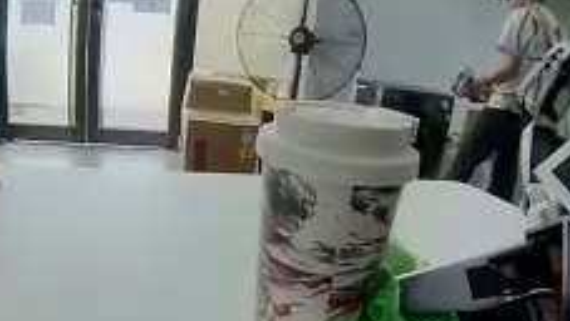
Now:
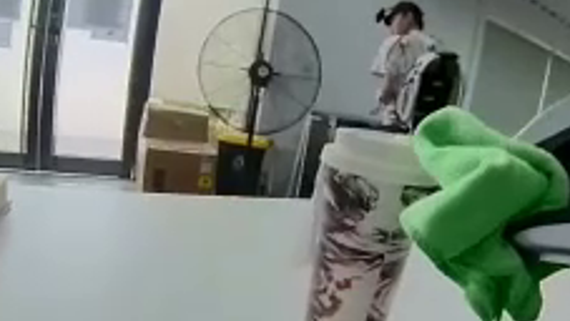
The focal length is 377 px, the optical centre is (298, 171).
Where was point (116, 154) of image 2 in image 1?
[163, 125]
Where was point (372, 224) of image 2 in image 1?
[312, 236]
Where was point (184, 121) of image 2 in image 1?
[228, 92]
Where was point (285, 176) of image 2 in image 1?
hidden
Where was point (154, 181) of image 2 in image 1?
[196, 153]
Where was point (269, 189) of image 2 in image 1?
hidden
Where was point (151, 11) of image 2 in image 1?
out of view
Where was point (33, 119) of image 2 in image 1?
[80, 93]
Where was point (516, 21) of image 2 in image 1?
out of view
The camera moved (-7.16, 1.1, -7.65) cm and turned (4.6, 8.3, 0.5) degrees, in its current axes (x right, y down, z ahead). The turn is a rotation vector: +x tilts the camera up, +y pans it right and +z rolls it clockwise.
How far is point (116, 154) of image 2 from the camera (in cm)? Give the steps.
Match in image 1: (163, 125)
Lens distortion: too large to triangulate
Depth by eye ≈ 303.2 cm
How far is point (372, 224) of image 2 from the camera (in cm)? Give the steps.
Match in image 1: (312, 236)
Lens distortion: small
Without the rotation = (312, 236) rotated by (-4.6, -8.3, -0.5) degrees = (258, 268)
Parallax in x = 258 - 372 = -114 px
Pixels from centre = 258 - 298 = -40 px
Depth = (focal length * move right - pixels from centre * move ahead) / parallax = (377 * (-7.16) - (-40) * (-7.65)) / (-114) = (-2699.32 - 306) / (-114) = -3005.32 / (-114) = 26.4 cm
